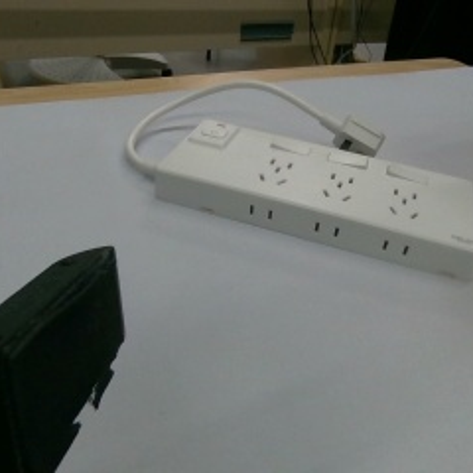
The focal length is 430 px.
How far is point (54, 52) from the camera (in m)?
1.247
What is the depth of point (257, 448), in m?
0.175
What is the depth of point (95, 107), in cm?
40.0
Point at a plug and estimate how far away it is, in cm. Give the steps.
Pixel: (357, 138)
Edge pixels: (339, 128), (377, 150)
Apparent span = √((377 - 339)² + (150 - 128)²) = 44 px
True span ≈ 3.4 cm
Depth = focal length × true span / apparent span = 430 × 3.4 / 44 = 33.2 cm
